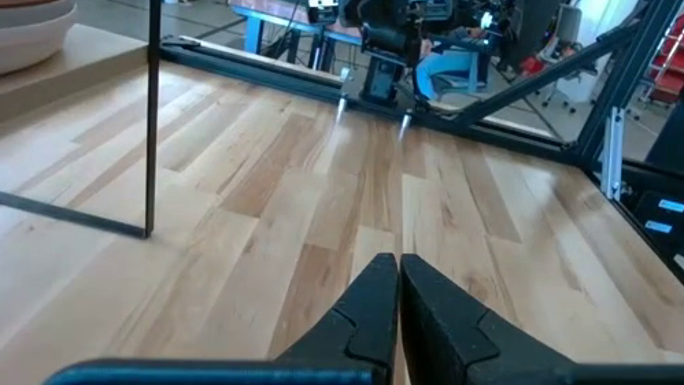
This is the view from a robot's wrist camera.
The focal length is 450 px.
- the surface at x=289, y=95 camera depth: 72.9 centimeters
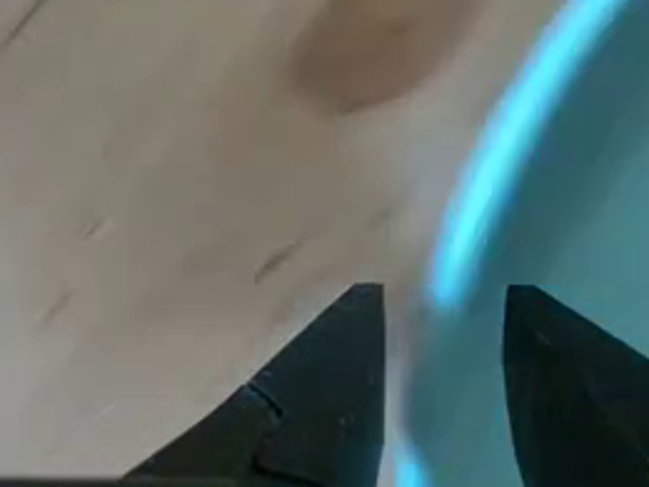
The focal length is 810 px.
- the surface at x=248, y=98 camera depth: 10.2 centimeters
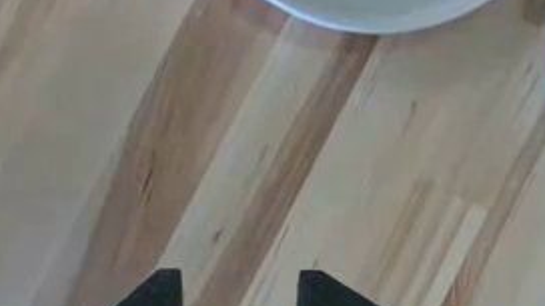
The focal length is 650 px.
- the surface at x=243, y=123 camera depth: 31.5 centimeters
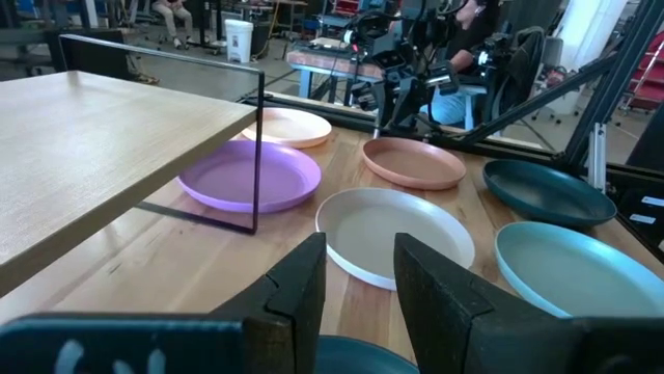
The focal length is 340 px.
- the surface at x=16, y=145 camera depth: 18.2 centimeters
